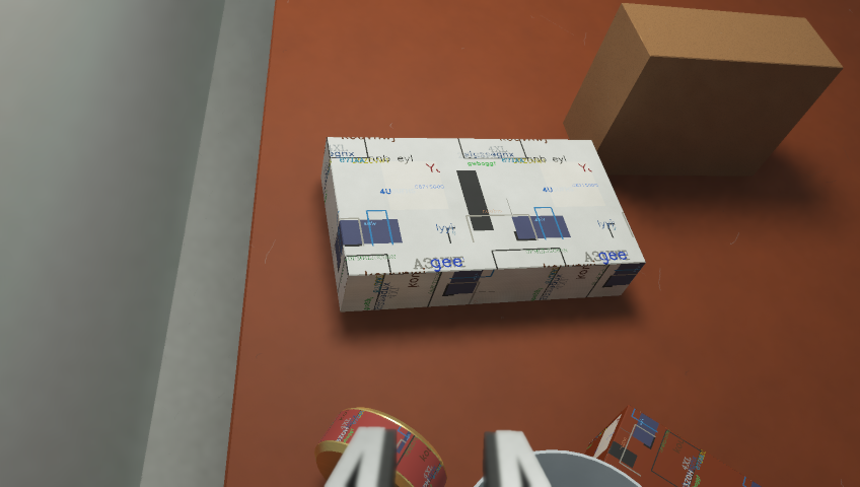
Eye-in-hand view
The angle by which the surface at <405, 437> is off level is 7 deg.
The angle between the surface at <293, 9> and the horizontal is 0 deg.
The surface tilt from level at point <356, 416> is 42 deg.
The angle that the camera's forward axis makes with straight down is 39 deg.
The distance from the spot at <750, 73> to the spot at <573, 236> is 0.238 metres.
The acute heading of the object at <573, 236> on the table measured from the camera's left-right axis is 11 deg.
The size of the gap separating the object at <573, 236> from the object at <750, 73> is 0.014 metres.
